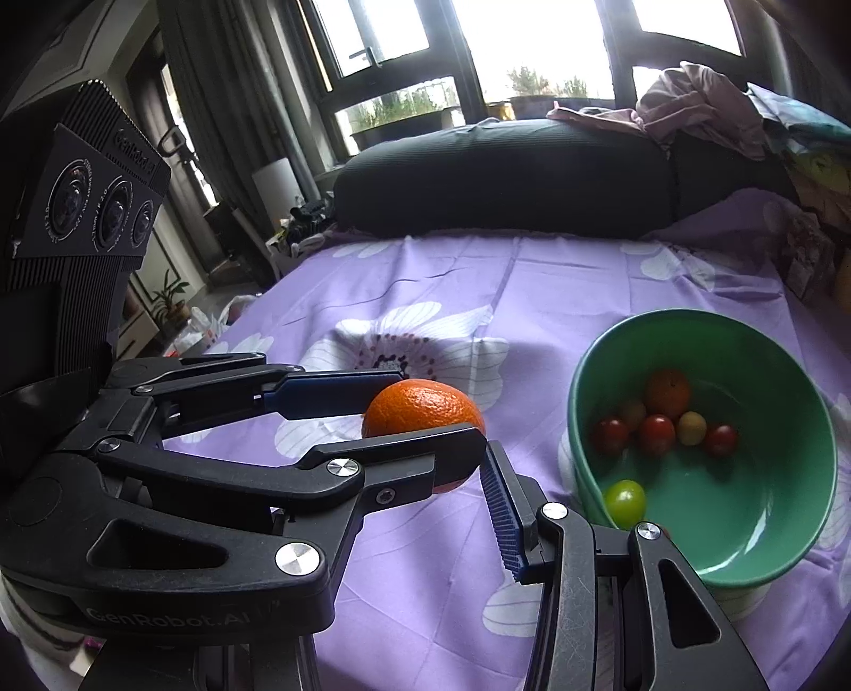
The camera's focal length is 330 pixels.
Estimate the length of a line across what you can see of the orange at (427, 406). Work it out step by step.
Physical size ≈ 4.0 cm
Endpoints: (367, 409), (476, 405)
Size in the image = √((476 - 367)² + (409 - 405)²) = 109 px
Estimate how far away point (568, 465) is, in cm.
18.4
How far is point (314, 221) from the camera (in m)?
0.757
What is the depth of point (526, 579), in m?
0.062
